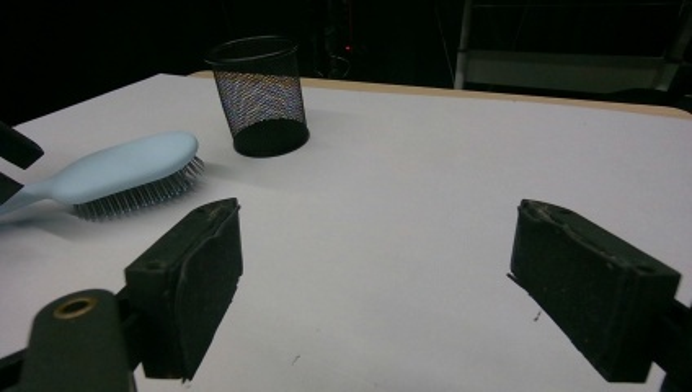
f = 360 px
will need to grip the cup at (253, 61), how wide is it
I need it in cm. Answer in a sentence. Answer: The cup at (253, 61) is roughly 7.6 cm across.
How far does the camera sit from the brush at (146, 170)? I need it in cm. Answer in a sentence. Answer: Looking through the camera, the brush at (146, 170) is about 27.4 cm away.
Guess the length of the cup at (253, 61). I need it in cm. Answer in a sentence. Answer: Along its longest axis, the cup at (253, 61) measures 12.3 cm.
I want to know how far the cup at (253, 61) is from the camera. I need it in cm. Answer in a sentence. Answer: The distance between the lens and the cup at (253, 61) is 30.3 cm.
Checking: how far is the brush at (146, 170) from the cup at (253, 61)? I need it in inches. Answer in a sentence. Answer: From the brush at (146, 170) to the cup at (253, 61) it is 4.9 in.
